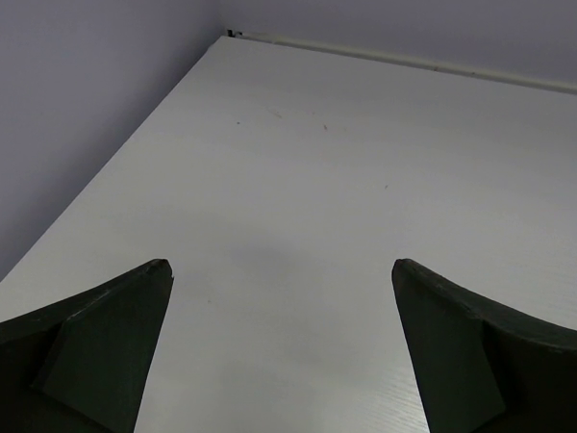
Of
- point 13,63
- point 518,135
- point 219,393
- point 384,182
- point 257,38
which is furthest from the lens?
point 257,38

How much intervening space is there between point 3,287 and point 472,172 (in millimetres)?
391

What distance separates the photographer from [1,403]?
65mm

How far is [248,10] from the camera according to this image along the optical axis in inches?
18.72

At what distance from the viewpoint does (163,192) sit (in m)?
0.33

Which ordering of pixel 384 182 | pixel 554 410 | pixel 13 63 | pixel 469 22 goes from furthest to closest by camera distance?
pixel 469 22, pixel 384 182, pixel 13 63, pixel 554 410

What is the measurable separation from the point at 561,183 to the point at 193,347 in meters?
0.33

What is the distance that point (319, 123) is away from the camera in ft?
1.26

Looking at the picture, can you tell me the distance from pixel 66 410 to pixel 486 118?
0.41m

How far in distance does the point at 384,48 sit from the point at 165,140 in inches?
11.07

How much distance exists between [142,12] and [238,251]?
0.831ft

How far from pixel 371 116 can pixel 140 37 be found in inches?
9.46

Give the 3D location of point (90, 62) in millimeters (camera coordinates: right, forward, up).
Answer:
(-167, 322, 131)

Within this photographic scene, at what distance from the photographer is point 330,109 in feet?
1.30

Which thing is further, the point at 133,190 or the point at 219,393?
the point at 133,190

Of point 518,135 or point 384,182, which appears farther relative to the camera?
point 518,135

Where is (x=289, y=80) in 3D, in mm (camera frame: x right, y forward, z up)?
(2, 431, 155)

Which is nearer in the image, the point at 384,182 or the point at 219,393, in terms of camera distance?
the point at 219,393

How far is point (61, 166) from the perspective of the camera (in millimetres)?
321

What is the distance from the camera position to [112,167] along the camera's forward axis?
1.156 feet

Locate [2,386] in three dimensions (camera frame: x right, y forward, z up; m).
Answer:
(-0.050, 0.065, -0.030)

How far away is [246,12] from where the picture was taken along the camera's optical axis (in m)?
0.48

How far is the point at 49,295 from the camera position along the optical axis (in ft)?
0.89
